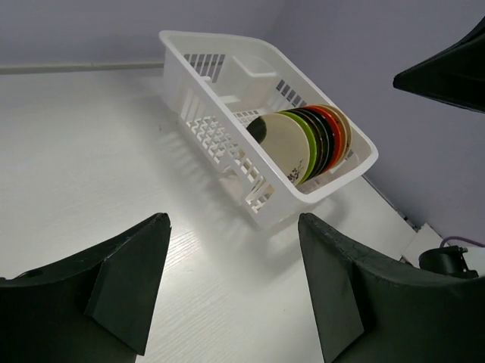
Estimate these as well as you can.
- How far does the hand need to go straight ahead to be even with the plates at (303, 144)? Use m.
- Along where the gripper points, the separation between its tips and the plates at (303, 144) is 0.308 meters.
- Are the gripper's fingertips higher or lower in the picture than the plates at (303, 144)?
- In the picture, the gripper's fingertips appear lower than the plates at (303, 144).
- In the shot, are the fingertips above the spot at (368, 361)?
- Yes.
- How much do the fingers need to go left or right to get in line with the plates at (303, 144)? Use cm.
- The side-to-side move that centers the gripper on the plates at (303, 144) is 11.1 centimeters to the right.
